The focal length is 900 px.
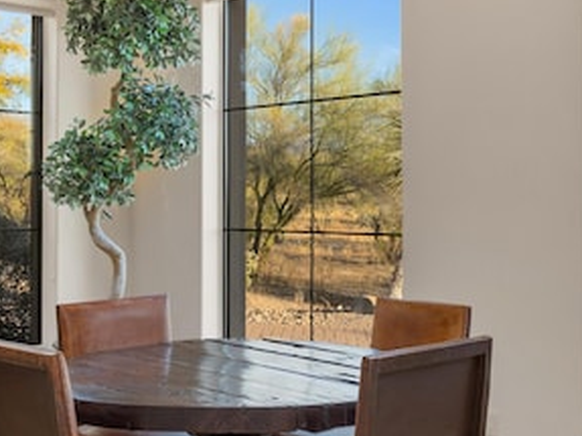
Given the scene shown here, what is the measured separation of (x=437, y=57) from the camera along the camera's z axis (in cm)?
413

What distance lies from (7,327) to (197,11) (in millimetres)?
2232

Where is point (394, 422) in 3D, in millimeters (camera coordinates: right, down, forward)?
(245, 483, 2125)

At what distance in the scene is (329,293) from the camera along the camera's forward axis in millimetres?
4831

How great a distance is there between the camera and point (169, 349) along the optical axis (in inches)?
131

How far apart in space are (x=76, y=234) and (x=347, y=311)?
1.91 m

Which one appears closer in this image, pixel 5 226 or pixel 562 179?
pixel 562 179

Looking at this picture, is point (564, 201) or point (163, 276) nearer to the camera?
point (564, 201)

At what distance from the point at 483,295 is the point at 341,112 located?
4.40 ft

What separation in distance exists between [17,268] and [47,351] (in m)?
3.54

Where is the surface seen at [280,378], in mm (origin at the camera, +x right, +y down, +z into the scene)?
(-30, 489, 2759)

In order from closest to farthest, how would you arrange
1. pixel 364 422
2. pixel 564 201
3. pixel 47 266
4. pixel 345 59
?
1. pixel 364 422
2. pixel 564 201
3. pixel 345 59
4. pixel 47 266

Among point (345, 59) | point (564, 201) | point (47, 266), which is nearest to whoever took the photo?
point (564, 201)

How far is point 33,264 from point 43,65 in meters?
1.22

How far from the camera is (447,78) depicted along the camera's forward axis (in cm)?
409

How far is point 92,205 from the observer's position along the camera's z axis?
16.1 feet

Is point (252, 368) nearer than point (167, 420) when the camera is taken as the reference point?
No

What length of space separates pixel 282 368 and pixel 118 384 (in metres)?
0.57

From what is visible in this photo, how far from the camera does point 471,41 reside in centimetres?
399

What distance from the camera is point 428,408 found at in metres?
2.21

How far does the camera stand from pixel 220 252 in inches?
214

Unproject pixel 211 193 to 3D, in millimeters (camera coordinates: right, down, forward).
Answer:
(-471, -146, 5384)

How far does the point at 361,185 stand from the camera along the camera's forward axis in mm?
4666
